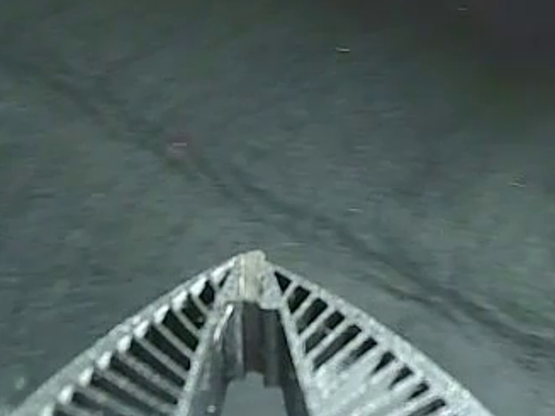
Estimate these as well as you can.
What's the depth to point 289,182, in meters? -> 0.258 meters
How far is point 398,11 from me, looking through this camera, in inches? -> 12.4 inches
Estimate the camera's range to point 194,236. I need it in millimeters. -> 244 millimeters
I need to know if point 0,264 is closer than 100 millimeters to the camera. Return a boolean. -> false
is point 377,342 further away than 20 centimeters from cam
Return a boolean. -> false
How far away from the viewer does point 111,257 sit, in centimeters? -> 24.0 centimeters
